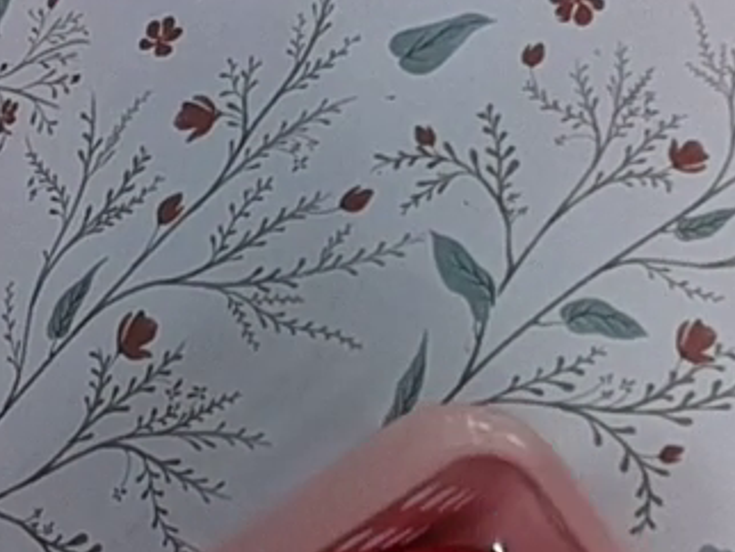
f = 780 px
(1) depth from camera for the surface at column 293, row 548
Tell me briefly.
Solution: From the viewpoint of this photo, the surface at column 293, row 548 is 12.4 cm away.
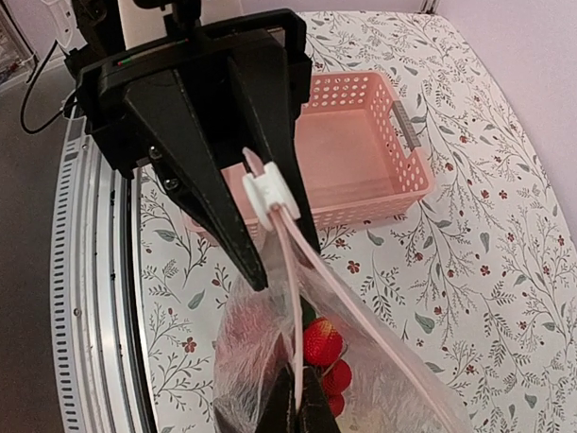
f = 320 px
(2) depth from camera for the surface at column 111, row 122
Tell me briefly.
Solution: From the viewpoint of this photo, the surface at column 111, row 122 is 10.7 cm away.
